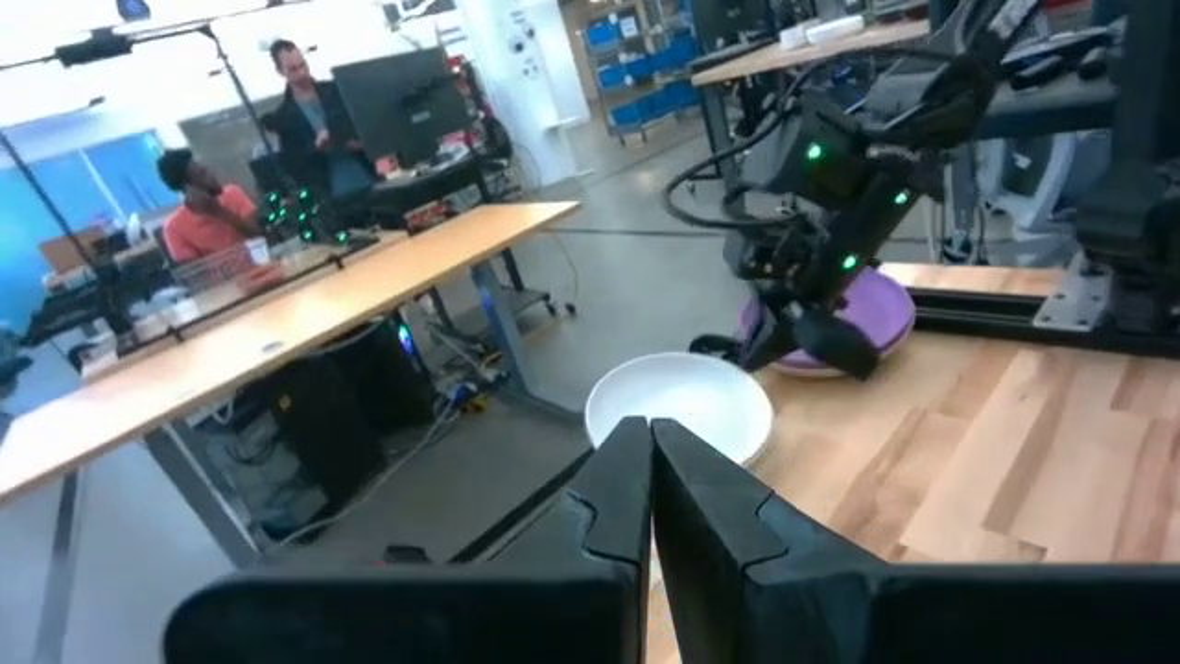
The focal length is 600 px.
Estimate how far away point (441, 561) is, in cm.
189.8
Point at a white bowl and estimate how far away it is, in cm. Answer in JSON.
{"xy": [690, 388], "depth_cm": 69.8}
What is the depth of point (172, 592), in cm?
215.1
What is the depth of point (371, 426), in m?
2.544
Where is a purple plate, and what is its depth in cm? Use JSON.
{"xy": [878, 310], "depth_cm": 70.7}
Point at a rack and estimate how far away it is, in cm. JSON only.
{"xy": [637, 34], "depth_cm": 546.3}
